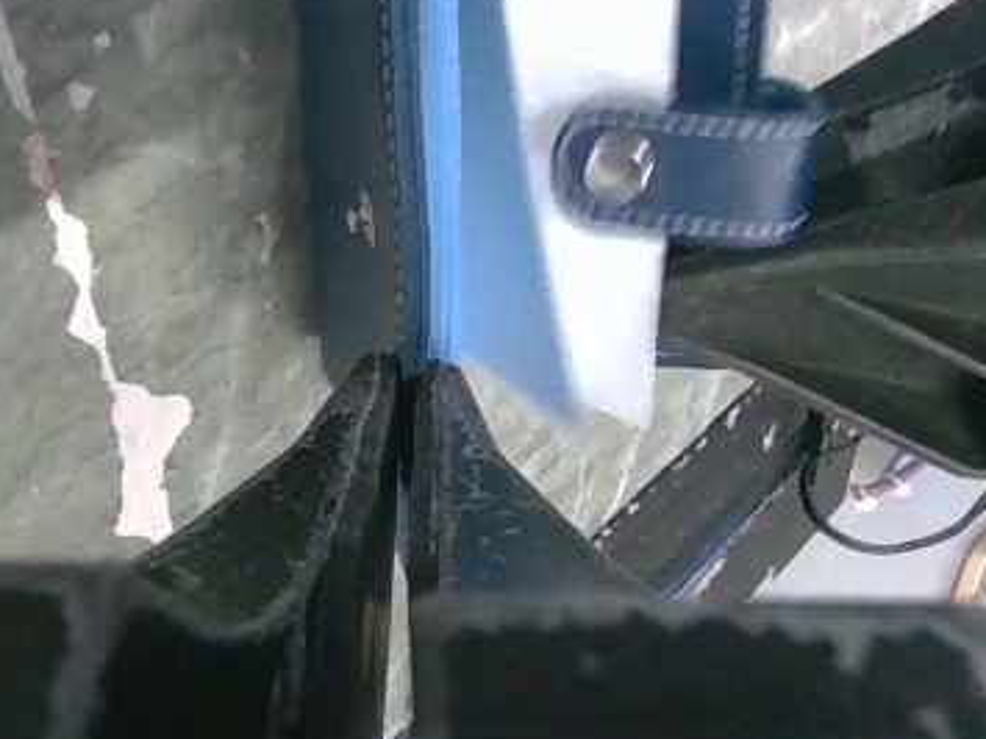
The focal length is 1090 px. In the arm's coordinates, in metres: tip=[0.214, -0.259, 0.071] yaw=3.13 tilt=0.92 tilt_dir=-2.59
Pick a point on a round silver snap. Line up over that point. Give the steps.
Round silver snap: pixel (617, 165)
Going straight down, the gripper lands at: (185, 254)
Error right in the image ≈ 0.033 m
Error up in the image ≈ 0.024 m
Image right, in the arm's axes = (cos(yaw), sin(yaw)) = (cos(3.13), sin(3.13)) = (-1.000, 0.012)
Image up, in the arm's axes = (-sin(yaw), cos(yaw)) = (-0.012, -1.000)
Move = error right × image right + error up × image up = 0.033 × (-1.000, 0.012) + 0.024 × (-0.012, -1.000) = (-0.033, -0.024) m
Goal = tip + move = (0.214, -0.259) + (-0.033, -0.024) = (0.181, -0.283) m
Length of the move = √((-0.033)² + (-0.024)²) = 0.041 m
Lined up already (within 0.02 m)? 0.041 ≥ 0.02, so no
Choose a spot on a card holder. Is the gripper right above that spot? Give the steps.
Card holder: pixel (704, 156)
Going straight down, the gripper lands at: (185, 254)
Error right in the image ≈ 0.041 m
Error up in the image ≈ 0.025 m
Image right, in the arm's axes = (cos(yaw), sin(yaw)) = (cos(3.13), sin(3.13)) = (-1.000, 0.012)
Image up, in the arm's axes = (-sin(yaw), cos(yaw)) = (-0.012, -1.000)
Move = error right × image right + error up × image up = 0.041 × (-1.000, 0.012) + 0.025 × (-0.012, -1.000) = (-0.041, -0.025) m
Goal = tip + move = (0.214, -0.259) + (-0.041, -0.025) = (0.173, -0.284) m
Length of the move = √((-0.041)² + (-0.025)²) = 0.048 m
Lined up (within 0.02 m)? 0.048 ≥ 0.02, so no
